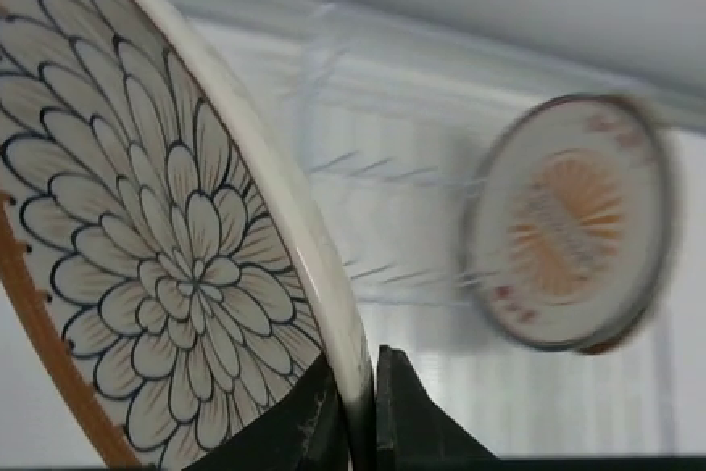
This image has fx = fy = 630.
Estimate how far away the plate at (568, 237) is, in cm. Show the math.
True size ≈ 19.9 cm
Opposite edges: (560, 349), (578, 96)
Size in pixels = √((578 - 560)² + (349 - 96)²) = 254 px
Depth = focal length × true size / size in pixels = 630 × 19.9 / 254 = 49.4 cm
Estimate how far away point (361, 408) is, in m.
0.113
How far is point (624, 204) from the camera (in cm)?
45.9
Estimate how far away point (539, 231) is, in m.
0.516
